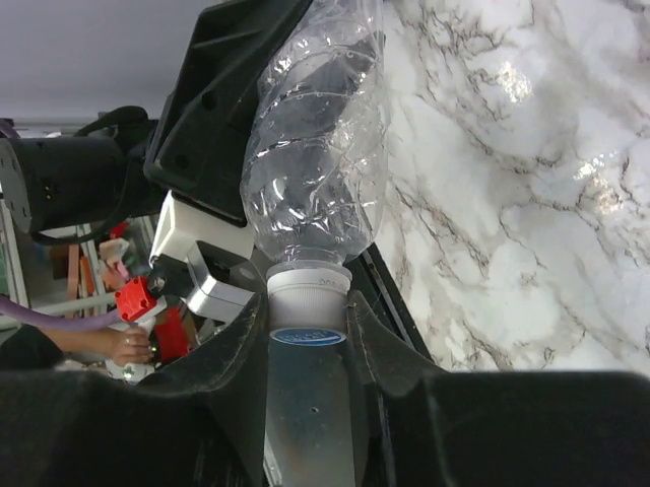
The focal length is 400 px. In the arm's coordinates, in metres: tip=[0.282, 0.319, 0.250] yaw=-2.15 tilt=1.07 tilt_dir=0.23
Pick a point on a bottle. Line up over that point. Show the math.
Bottle: at (315, 175)
Spot straight below the gripper: (575, 228)
Offset right in the image ≈ -0.006 m
Offset up in the image ≈ 0.045 m
Image right, in the arm's axes = (cos(yaw), sin(yaw)) = (cos(-2.15), sin(-2.15)) = (-0.547, -0.837)
Image up, in the arm's axes = (-sin(yaw), cos(yaw)) = (0.837, -0.547)
Move = offset right × image right + offset up × image up = -0.006 × (-0.547, -0.837) + 0.045 × (0.837, -0.547) = (0.041, -0.020) m
New position = tip + move = (0.282, 0.319) + (0.041, -0.020) = (0.323, 0.299) m
Distance to move = √(0.041² + (-0.020)²) = 0.046 m
Already lined up (within 0.02 m)? 0.046 ≥ 0.02, so no
